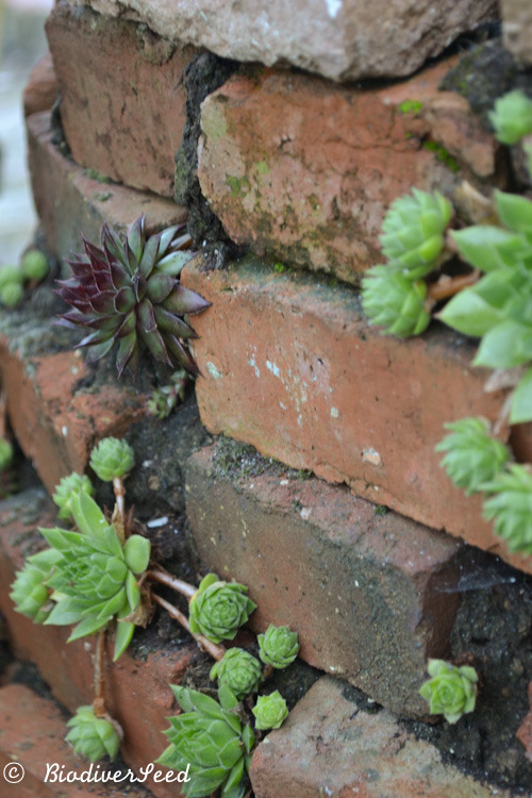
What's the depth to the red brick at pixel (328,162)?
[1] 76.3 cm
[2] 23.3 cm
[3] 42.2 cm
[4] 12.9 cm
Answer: [3]
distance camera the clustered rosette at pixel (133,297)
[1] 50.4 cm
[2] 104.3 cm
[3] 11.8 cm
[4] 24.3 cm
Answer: [1]
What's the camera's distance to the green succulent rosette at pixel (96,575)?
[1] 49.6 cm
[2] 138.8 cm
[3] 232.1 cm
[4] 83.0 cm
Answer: [1]
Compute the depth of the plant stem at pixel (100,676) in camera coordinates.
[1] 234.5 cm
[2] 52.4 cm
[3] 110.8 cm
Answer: [2]
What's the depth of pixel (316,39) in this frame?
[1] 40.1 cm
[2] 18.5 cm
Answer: [1]
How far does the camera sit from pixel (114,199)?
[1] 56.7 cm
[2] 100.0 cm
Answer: [1]
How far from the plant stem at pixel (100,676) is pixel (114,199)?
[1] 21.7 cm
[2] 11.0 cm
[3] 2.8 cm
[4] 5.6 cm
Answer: [1]
